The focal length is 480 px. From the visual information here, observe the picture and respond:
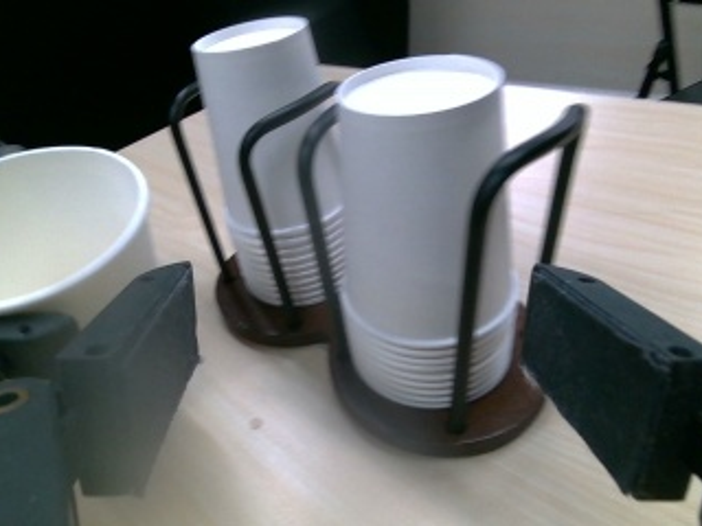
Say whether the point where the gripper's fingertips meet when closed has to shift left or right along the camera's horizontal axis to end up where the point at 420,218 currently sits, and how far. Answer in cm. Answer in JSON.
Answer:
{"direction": "right", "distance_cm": 2.1}

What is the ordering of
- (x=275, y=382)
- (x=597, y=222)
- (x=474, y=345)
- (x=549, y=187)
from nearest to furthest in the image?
1. (x=474, y=345)
2. (x=275, y=382)
3. (x=597, y=222)
4. (x=549, y=187)

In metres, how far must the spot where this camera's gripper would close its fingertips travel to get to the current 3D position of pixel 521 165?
0.063

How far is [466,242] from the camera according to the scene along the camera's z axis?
0.148 m

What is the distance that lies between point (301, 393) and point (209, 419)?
0.048 metres

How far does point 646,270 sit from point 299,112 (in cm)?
21.6

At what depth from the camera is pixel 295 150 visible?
0.723 feet

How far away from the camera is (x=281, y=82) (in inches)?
8.07

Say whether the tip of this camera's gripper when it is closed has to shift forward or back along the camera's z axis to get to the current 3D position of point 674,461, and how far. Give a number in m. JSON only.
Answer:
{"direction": "back", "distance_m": 0.042}

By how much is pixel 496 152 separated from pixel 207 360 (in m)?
0.189

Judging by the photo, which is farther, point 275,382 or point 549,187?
point 549,187

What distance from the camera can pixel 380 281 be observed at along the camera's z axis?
17.9 cm

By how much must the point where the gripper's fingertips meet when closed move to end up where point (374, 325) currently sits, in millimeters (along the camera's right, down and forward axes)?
(8, 17, 81)

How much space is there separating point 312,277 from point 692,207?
0.252 meters

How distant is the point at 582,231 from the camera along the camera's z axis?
314 millimetres

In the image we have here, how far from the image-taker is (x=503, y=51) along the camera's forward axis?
5.058 feet

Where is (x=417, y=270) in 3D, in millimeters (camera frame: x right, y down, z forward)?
(23, 3, 169)

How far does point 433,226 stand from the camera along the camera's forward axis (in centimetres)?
15.7

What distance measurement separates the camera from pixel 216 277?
321mm

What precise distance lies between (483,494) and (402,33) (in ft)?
5.107

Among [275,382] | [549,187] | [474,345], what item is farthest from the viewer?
[549,187]

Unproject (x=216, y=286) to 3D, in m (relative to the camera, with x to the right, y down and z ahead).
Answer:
(-0.086, 0.015, 0.297)

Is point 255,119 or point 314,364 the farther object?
point 314,364

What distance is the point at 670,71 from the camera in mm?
984

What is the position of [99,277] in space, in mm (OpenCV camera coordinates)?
(-71, 4, 128)

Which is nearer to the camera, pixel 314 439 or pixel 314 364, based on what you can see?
pixel 314 439

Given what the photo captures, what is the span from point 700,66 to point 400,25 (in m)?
0.800
